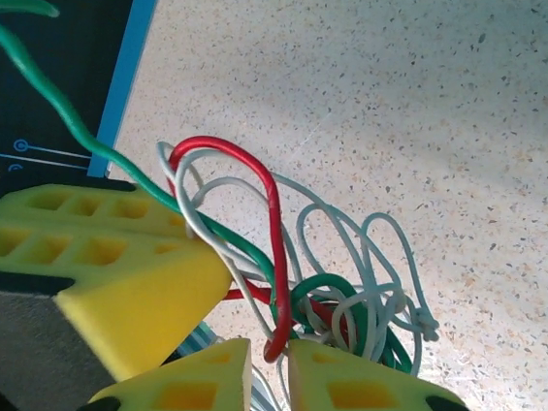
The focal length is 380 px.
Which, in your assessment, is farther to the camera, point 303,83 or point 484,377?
point 303,83

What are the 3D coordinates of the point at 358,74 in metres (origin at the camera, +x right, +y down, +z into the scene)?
(0.062, -0.097, 0.283)

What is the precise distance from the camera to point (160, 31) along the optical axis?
46.2 cm

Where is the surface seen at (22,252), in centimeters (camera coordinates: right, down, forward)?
(-5.8, 1.1, 8.5)

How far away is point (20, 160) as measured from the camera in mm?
518

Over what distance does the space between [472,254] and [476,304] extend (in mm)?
29

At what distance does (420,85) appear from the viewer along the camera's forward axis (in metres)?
0.25

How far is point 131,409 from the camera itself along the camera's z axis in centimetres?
5.9

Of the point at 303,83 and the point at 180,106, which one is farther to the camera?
the point at 180,106

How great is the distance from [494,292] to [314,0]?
25.6 cm

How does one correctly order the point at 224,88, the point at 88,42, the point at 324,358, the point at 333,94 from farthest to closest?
the point at 88,42, the point at 224,88, the point at 333,94, the point at 324,358

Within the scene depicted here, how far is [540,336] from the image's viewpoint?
0.20 m

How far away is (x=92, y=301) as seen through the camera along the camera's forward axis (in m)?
0.08

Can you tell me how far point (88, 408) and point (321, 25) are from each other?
1.027ft

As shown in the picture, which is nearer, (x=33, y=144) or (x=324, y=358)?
(x=324, y=358)

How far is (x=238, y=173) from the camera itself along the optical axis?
35.5 cm

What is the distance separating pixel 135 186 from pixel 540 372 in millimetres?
221

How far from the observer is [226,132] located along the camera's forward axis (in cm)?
37.0

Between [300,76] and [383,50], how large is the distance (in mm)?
72

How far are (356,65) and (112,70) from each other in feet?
1.36

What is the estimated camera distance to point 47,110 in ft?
1.70

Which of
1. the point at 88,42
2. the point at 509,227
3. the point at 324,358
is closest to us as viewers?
the point at 324,358

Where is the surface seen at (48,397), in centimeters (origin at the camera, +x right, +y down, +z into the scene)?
(-5.5, 4.7, 8.9)
